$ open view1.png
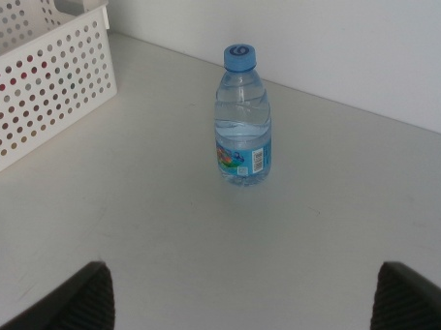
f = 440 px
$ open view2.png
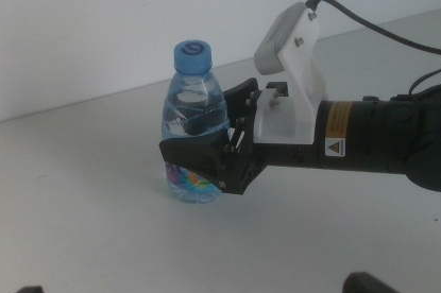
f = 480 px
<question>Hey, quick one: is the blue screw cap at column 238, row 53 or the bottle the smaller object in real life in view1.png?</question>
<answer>the blue screw cap</answer>
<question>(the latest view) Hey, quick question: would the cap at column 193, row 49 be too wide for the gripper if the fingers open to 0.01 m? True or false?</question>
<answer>true</answer>
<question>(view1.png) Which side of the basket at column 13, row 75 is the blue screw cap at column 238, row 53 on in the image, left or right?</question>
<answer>right</answer>
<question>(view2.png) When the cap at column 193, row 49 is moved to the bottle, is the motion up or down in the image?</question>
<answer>down</answer>
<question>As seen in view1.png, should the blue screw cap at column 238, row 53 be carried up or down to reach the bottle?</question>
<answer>down</answer>
